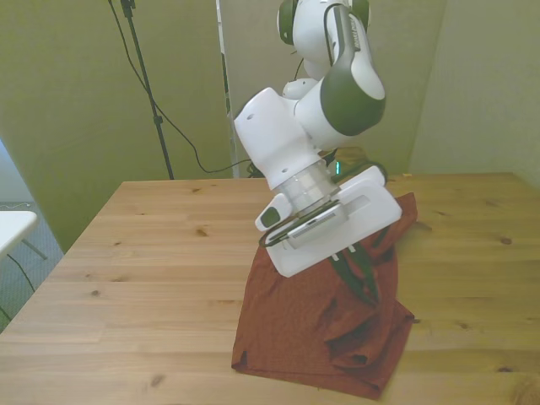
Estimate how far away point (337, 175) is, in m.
0.468
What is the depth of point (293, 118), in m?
0.469
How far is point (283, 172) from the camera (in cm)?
45.3
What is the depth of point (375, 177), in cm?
45.5
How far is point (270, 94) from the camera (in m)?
0.463
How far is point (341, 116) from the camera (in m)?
0.441
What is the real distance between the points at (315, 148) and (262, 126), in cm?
10.0
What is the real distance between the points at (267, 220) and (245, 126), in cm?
13.8
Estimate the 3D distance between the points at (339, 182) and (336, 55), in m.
0.188
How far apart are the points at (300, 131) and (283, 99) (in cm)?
7.4
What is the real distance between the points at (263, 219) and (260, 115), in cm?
14.8
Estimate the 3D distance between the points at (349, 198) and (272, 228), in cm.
11.9
